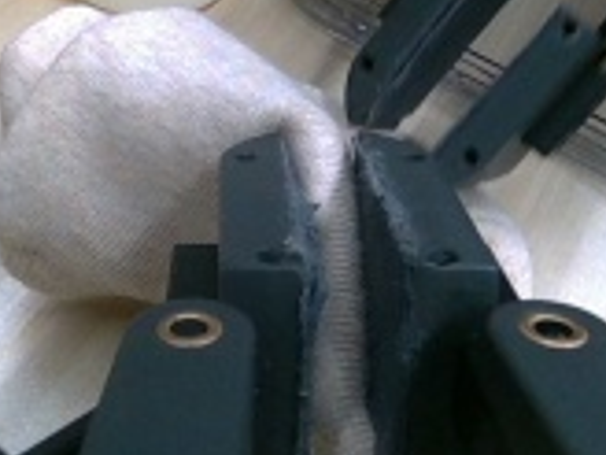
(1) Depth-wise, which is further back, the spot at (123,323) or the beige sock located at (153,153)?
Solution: The spot at (123,323)
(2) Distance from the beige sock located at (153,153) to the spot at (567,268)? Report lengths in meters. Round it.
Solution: 0.11 m
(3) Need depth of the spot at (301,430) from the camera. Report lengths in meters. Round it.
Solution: 0.08 m
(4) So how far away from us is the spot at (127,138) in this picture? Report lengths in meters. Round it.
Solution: 0.10 m
